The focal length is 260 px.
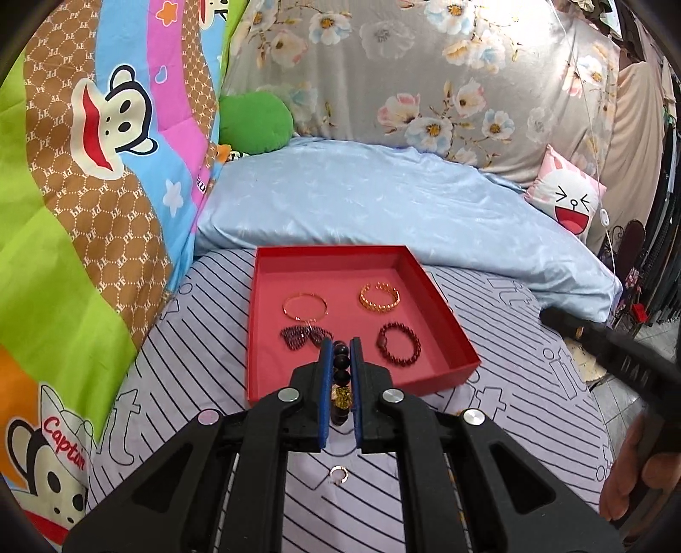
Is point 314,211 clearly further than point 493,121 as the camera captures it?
No

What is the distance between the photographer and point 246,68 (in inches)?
29.96

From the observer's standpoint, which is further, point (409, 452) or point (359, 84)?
point (359, 84)

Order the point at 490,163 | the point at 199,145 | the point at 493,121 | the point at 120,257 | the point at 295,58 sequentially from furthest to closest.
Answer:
the point at 490,163
the point at 493,121
the point at 295,58
the point at 199,145
the point at 120,257

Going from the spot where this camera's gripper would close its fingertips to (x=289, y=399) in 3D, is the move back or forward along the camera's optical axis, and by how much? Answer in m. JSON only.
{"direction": "back", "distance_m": 0.055}

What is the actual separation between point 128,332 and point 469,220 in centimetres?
72.8

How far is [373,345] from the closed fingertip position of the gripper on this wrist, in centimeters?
19.9

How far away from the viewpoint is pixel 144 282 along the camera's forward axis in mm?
277

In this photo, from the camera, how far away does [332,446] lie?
21.3 cm

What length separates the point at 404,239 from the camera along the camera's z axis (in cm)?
47.9

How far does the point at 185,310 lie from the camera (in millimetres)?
320

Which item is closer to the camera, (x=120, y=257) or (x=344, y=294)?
(x=120, y=257)

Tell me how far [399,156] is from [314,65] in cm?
53.4

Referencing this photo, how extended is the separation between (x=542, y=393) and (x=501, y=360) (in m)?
0.088

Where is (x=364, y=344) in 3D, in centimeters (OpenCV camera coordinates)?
(2.9, 8.5, 31.8)

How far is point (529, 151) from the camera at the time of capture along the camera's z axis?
93.0cm

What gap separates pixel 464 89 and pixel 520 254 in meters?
0.822

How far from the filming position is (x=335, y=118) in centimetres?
99.2

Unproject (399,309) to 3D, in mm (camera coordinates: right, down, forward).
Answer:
(87, 48, 375)

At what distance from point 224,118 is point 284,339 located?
0.849 m

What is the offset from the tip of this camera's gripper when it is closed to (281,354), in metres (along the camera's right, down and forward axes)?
(-0.068, 0.056, 0.162)

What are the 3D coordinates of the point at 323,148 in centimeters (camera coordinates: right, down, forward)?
(-6.9, -51.7, 96.6)

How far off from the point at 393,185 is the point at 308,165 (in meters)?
0.278

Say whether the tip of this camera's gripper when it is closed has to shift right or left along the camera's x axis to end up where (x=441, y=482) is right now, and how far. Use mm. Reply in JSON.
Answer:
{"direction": "right", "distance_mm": 23}

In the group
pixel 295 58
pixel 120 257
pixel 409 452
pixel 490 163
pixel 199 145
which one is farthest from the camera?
pixel 490 163

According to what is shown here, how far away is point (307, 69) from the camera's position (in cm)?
82.2

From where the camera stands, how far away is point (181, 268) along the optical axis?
1.321 feet
